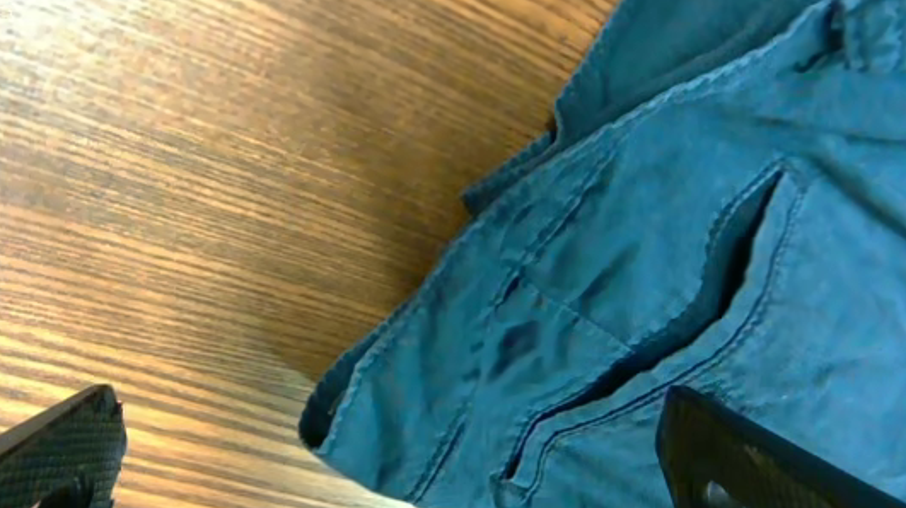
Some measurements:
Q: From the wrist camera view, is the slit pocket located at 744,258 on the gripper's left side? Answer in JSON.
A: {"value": false}
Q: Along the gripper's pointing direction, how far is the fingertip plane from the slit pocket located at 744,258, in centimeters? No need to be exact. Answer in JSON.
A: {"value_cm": 10}
